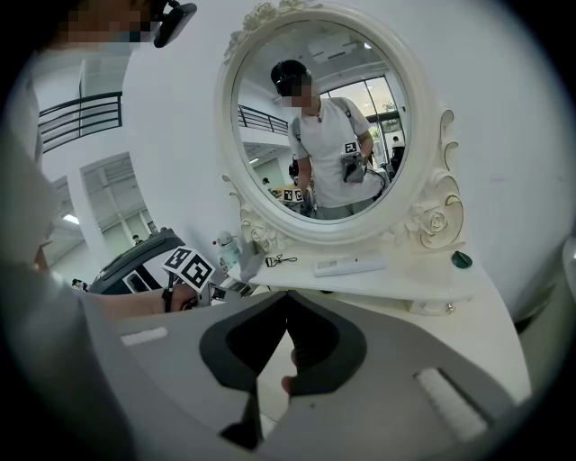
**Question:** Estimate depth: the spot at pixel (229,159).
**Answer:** ~379 mm.

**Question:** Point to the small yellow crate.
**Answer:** Can't see any small yellow crate.

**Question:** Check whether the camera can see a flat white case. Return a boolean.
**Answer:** True

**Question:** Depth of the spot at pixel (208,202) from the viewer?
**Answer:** ~546 mm.

